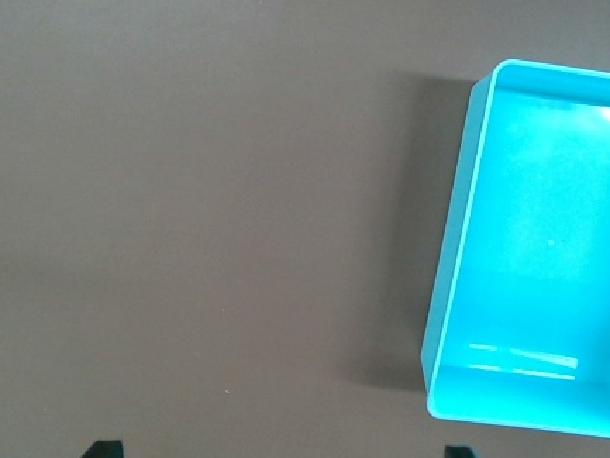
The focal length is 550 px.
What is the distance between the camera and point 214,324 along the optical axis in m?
0.591

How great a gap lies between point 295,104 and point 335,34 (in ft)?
0.251

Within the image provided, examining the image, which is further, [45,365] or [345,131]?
[45,365]

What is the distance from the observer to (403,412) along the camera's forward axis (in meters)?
0.600

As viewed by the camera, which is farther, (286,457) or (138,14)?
(286,457)

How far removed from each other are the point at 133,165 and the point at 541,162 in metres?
0.412

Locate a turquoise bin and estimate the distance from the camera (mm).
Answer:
(457,271), 451 mm

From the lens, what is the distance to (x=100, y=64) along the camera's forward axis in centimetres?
54.6

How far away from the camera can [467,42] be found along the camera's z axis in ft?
1.729

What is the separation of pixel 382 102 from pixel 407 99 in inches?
0.98

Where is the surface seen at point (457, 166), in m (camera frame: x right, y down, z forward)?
(0.154, -0.062, 0.548)

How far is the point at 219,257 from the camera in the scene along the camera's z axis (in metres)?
0.577

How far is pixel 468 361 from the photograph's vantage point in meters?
0.583

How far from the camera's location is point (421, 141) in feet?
1.791

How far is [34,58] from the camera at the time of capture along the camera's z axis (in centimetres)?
54.8

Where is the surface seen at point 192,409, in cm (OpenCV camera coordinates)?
(-12.7, 20.4, 61.1)

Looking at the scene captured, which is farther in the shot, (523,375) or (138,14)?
(523,375)

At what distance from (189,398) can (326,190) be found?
279mm
